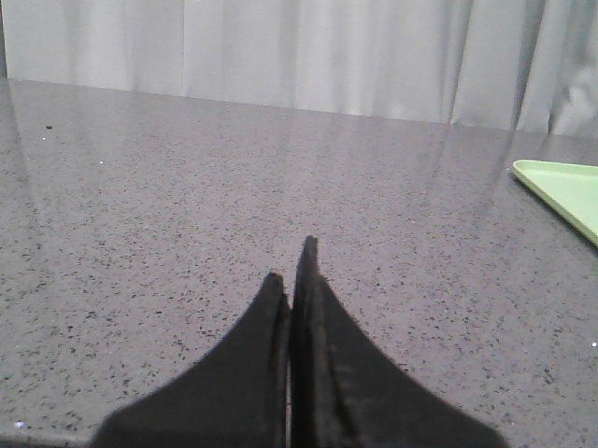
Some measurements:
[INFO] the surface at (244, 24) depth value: 0.705 meters
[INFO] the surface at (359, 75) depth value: 0.733 meters
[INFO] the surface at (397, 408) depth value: 0.064 meters
